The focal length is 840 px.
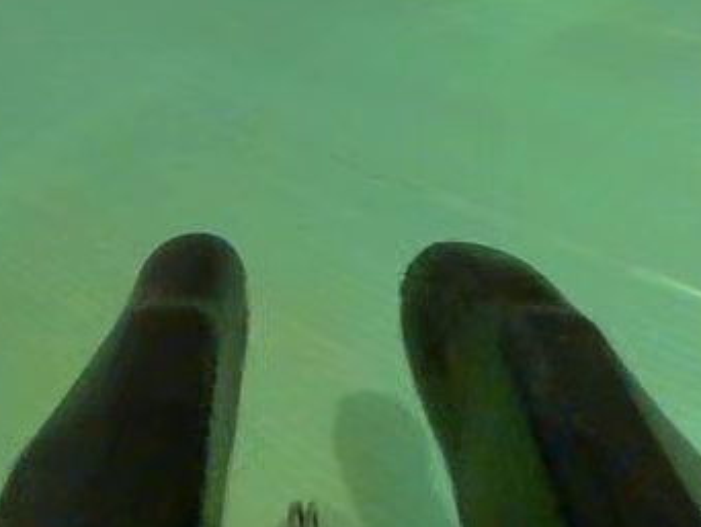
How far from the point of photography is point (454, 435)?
9.2cm

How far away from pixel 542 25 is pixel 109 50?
15.0 cm

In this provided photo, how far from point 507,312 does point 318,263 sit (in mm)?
119

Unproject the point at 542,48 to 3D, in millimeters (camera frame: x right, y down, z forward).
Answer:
(55, -62, 245)

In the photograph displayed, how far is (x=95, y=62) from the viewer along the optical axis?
0.946 ft

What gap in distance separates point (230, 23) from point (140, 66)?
3.6 cm

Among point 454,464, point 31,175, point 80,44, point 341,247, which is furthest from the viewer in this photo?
point 80,44

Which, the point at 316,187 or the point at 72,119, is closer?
the point at 316,187

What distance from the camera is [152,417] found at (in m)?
0.064

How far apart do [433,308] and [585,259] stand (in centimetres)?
10.0

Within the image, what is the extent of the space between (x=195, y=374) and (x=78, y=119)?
0.707 feet

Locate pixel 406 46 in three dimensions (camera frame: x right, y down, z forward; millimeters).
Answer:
(17, -67, 258)

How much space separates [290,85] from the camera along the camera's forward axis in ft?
0.834

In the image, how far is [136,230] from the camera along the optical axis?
0.716 feet

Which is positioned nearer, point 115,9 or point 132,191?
point 132,191

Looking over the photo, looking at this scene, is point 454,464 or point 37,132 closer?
point 454,464

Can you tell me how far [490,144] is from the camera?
0.716 ft

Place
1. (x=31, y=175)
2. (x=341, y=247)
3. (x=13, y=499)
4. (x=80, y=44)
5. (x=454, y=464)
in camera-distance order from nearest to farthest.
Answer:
1. (x=13, y=499)
2. (x=454, y=464)
3. (x=341, y=247)
4. (x=31, y=175)
5. (x=80, y=44)

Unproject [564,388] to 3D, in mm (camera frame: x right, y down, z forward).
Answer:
(17, 10, 70)

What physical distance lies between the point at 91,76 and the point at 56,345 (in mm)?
123

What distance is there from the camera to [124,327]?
0.252 feet

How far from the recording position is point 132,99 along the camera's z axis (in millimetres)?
265

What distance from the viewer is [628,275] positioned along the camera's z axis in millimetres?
182
